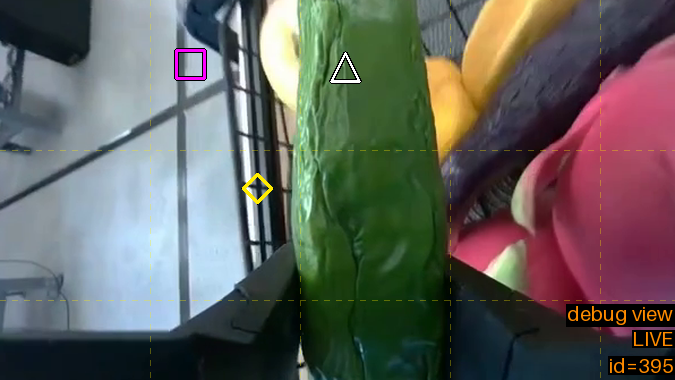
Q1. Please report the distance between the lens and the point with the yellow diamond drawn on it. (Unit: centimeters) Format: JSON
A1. {"value_cm": 32.9}

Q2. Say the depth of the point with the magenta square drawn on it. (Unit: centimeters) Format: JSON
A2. {"value_cm": 208.4}

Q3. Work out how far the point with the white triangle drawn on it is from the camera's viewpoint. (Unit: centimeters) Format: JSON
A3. {"value_cm": 7.7}

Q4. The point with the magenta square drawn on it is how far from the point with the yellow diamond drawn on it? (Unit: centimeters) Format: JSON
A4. {"value_cm": 204.1}

